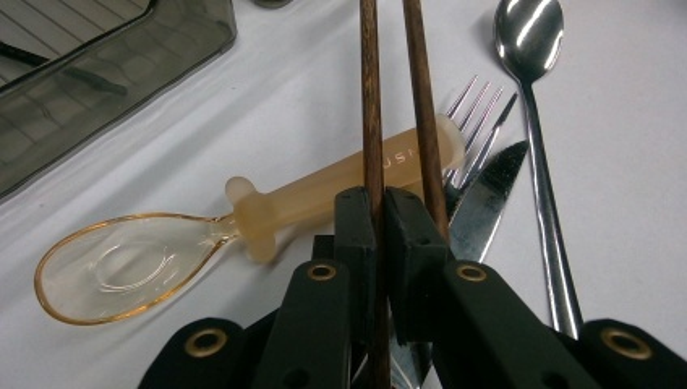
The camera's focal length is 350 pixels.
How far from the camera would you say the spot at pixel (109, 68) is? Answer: 4.5 in
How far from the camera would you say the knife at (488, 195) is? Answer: 5.1 in
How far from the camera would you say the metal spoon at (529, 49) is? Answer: 6.5 in
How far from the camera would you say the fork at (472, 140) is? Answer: 5.8 in
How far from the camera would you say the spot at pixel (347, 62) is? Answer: 6.4 in
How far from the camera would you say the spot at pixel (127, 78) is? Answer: 4.8 in
